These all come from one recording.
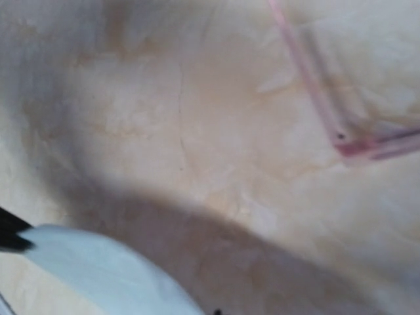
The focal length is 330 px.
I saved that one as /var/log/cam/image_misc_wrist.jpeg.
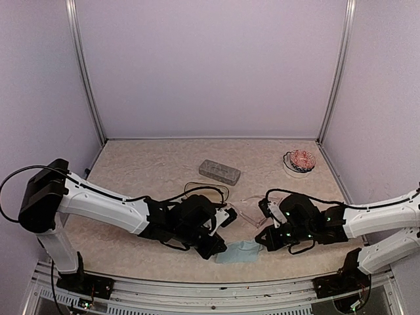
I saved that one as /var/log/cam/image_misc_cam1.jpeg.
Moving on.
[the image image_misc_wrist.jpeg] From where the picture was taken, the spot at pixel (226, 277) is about 5.8 in away.
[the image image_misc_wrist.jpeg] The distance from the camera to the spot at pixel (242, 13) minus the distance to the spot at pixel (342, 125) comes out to 1.2 in.
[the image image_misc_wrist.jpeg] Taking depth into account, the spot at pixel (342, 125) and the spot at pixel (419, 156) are 1.4 in apart.
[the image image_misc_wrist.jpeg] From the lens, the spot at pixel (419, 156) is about 4.8 in away.
